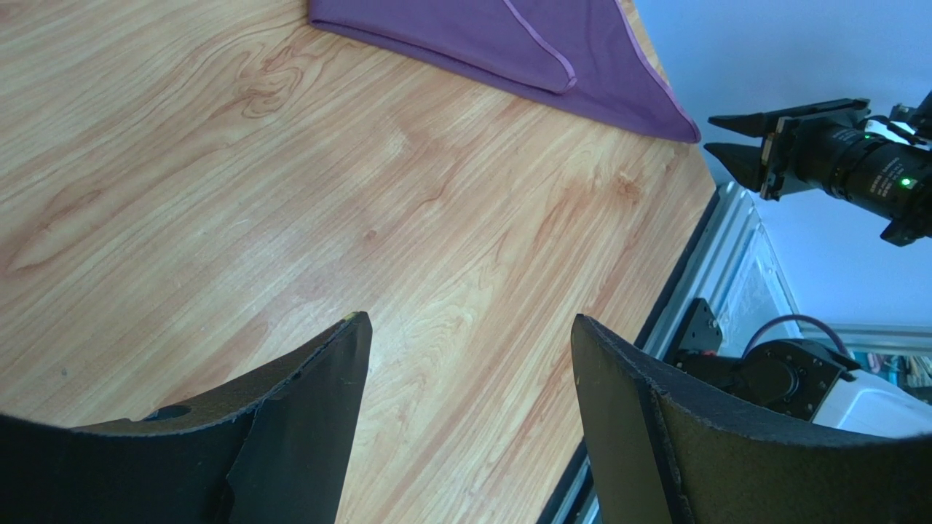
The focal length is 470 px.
distance from camera to the napkin at pixel [593, 73] (inches) = 18
the napkin at pixel [593, 73] offset left or right (inches) = 4 to the right
